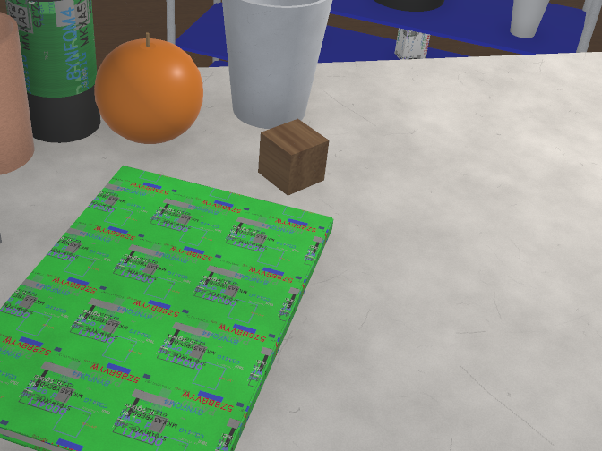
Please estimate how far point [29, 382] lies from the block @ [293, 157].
approximately 0.243m
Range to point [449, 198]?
approximately 0.621m
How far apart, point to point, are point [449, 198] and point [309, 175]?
approximately 0.105m
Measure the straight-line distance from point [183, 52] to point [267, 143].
approximately 0.097m
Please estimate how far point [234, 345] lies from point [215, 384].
approximately 0.030m
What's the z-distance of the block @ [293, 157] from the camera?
approximately 0.587m
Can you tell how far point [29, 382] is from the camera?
approximately 0.438m
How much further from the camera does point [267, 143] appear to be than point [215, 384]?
approximately 0.154m
